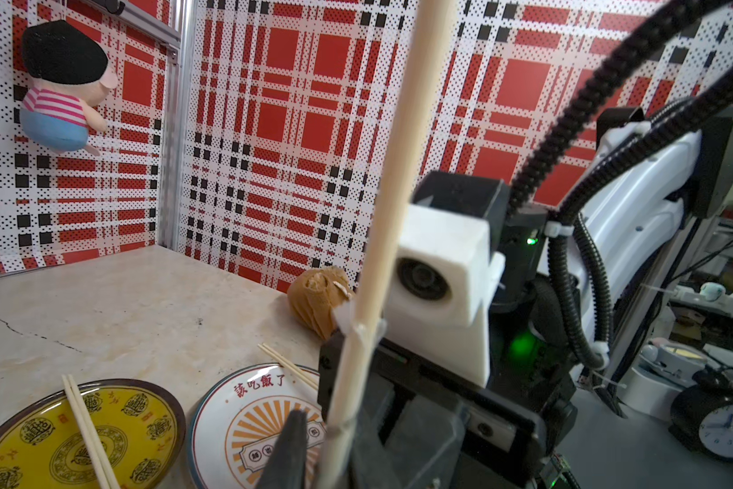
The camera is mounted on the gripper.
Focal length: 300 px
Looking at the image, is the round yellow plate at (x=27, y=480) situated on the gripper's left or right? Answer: left
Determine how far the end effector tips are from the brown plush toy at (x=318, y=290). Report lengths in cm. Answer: 36.7 cm
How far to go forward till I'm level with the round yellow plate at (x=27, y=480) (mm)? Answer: 76 mm
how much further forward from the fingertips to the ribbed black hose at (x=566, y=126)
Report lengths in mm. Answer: 59 mm
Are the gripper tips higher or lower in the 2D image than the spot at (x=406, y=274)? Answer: lower
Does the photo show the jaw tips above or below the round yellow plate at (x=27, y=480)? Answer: above
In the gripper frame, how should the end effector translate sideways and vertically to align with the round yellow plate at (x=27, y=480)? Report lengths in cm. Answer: 23.7 cm left, then 17.0 cm down
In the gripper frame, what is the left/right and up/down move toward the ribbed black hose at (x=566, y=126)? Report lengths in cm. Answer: 9.1 cm right, then 7.7 cm up
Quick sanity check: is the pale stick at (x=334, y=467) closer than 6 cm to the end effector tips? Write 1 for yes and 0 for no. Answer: 1
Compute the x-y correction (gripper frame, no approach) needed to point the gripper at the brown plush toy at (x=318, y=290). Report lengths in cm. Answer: 0.9 cm left, then 16.6 cm down
